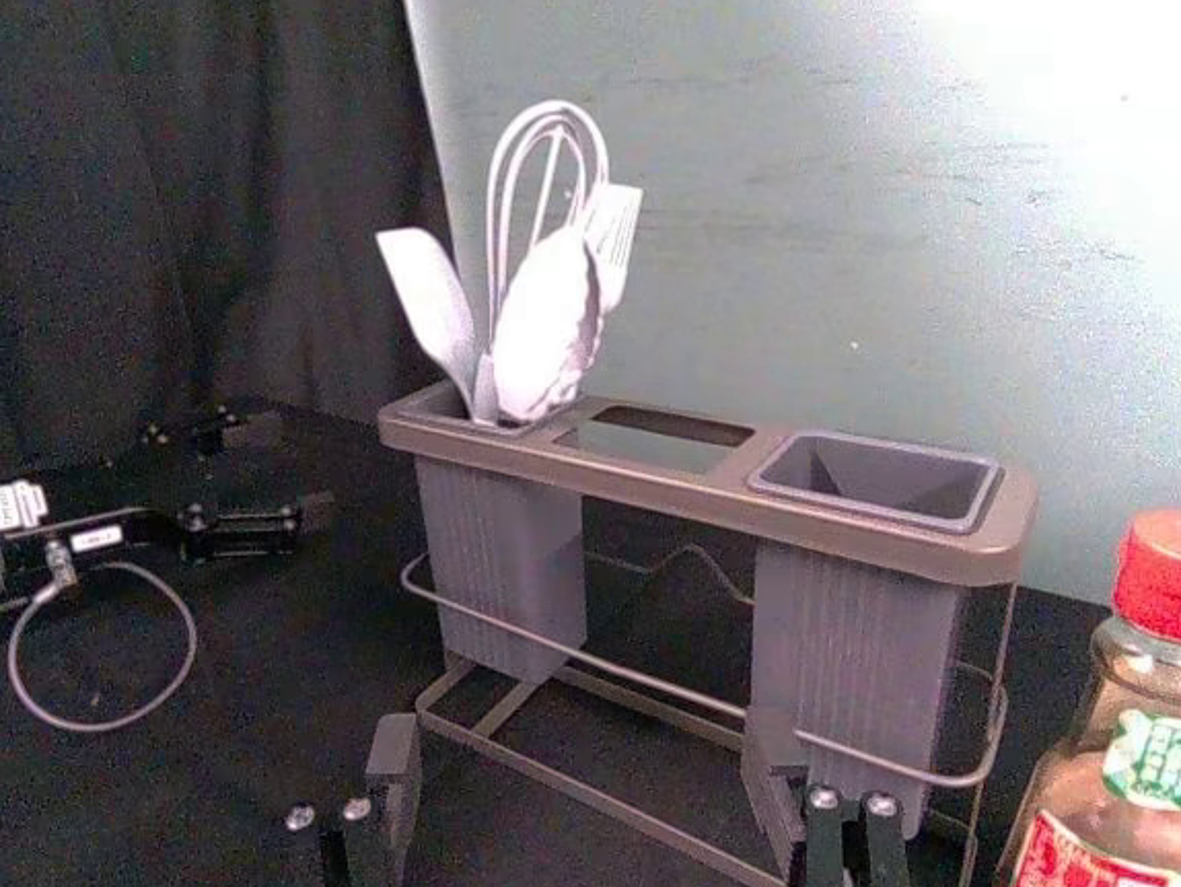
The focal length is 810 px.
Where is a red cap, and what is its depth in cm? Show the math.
Position in the image: (1151, 581)
Edge pixels: (1149, 511), (1149, 630)
Apparent span = 630 - 511 = 119 px
Real span ≈ 3.2 cm
Depth = focal length * real span / apparent span = 810 * 3.2 / 119 = 21.8 cm
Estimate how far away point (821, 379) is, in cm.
80.9
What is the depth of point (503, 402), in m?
0.306
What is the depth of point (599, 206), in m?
0.312
